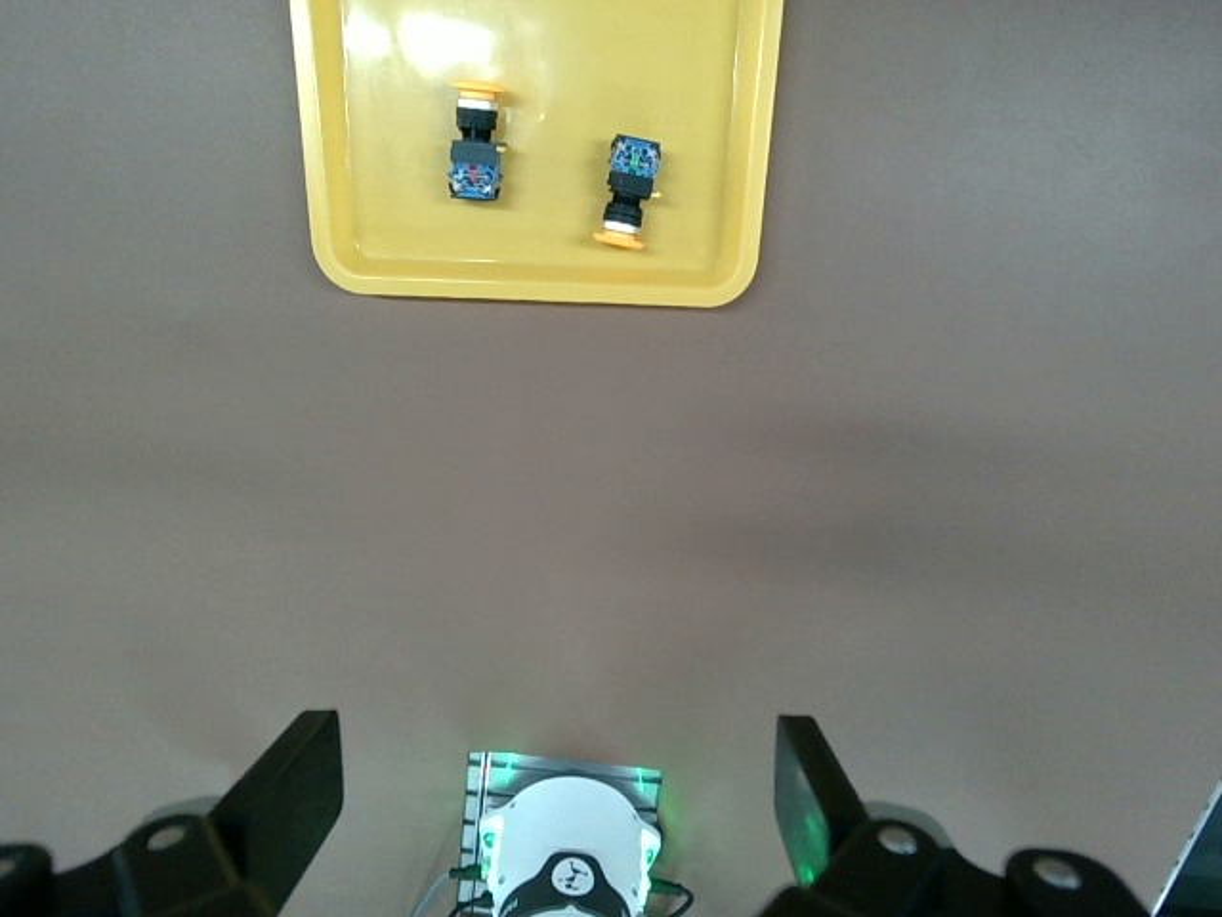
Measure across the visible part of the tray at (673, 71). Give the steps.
Actual size: about 33.5 cm
Edge pixels: (304, 153), (766, 153)
Size in pixels = 766 - 304 = 462 px
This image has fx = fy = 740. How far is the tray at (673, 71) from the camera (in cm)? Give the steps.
Distance from the camera = focal length * actual size / size in pixels = 740 * 33.5 / 462 = 53.7 cm
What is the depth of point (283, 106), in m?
0.545
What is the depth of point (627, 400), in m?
0.614
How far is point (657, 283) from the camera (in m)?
0.574
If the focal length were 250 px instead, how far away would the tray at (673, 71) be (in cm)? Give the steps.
Distance from the camera = focal length * actual size / size in pixels = 250 * 33.5 / 462 = 18.1 cm
